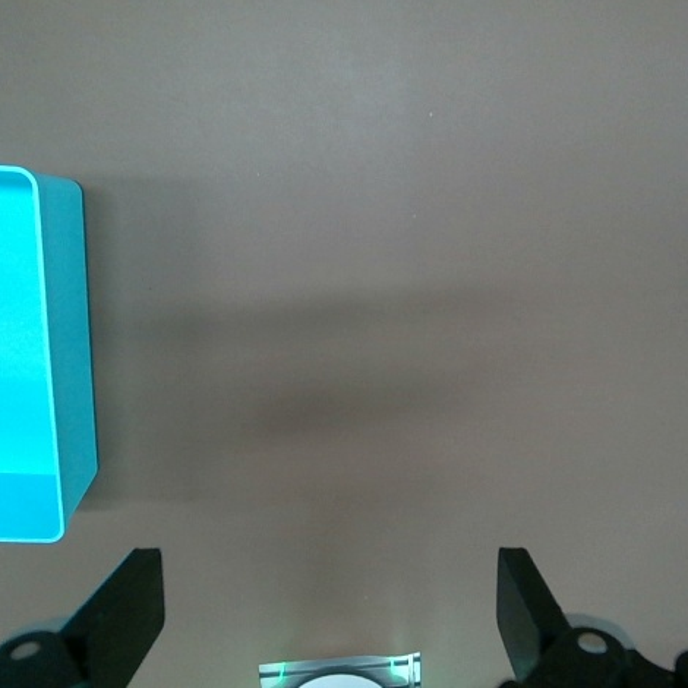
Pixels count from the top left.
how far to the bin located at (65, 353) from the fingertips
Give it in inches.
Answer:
15.9 inches
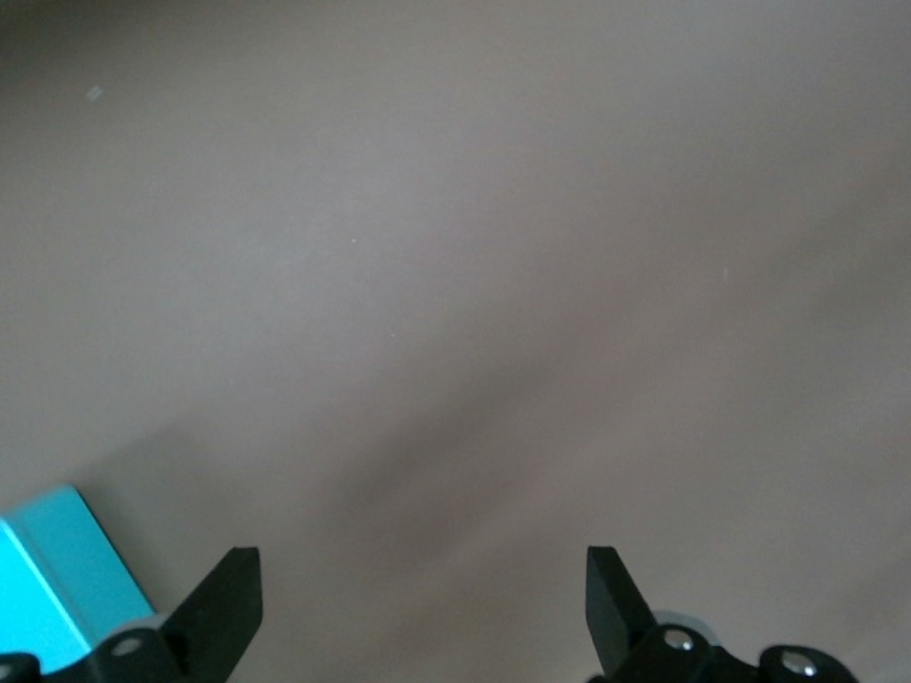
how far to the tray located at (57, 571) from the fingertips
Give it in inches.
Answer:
14.8 inches
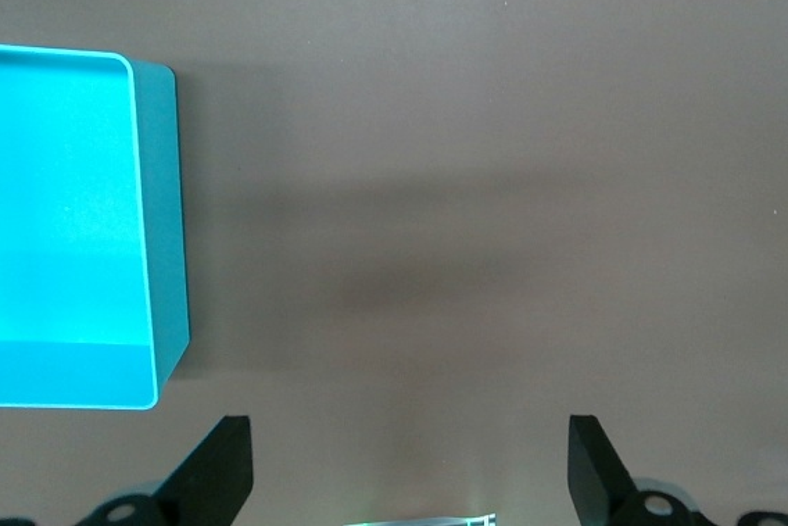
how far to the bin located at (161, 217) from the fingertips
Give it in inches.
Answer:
16.0 inches
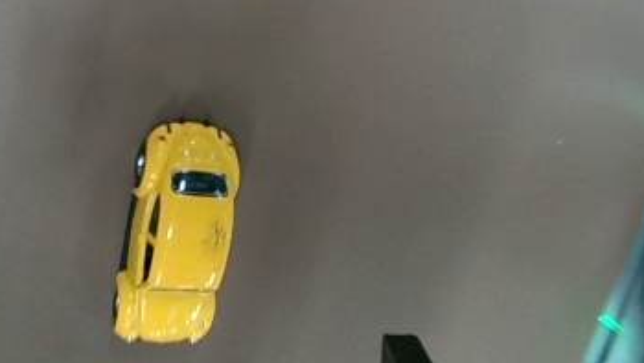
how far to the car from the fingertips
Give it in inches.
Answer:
5.5 inches
